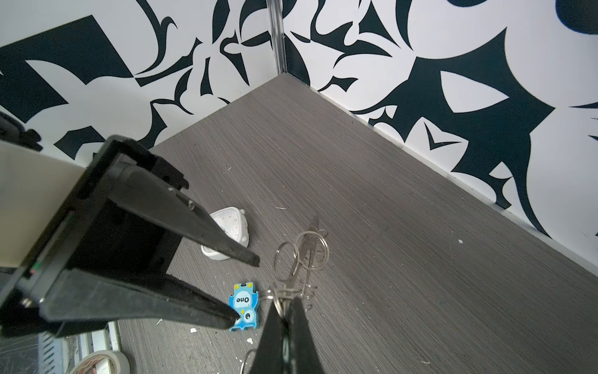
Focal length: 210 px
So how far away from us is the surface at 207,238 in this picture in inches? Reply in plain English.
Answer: From where the picture was taken, the surface at 207,238 is about 4.2 in away.
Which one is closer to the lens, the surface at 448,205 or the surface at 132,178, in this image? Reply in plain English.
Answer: Between the surface at 448,205 and the surface at 132,178, the one closer to the camera is the surface at 132,178.
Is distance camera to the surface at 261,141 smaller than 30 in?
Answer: yes
